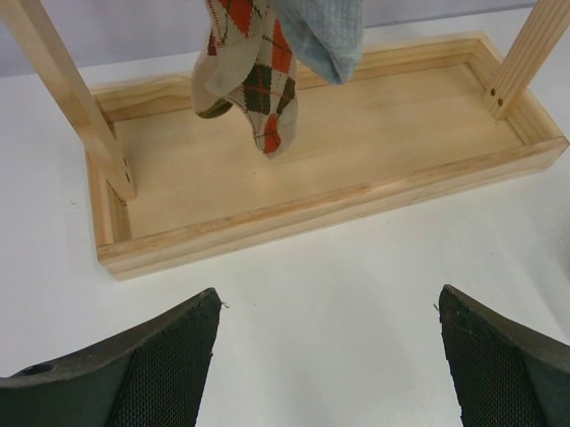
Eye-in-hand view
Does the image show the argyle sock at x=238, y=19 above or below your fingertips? above
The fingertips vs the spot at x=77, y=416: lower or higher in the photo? higher
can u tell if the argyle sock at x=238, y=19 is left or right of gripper left
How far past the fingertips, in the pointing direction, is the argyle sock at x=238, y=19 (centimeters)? 16.0 centimeters
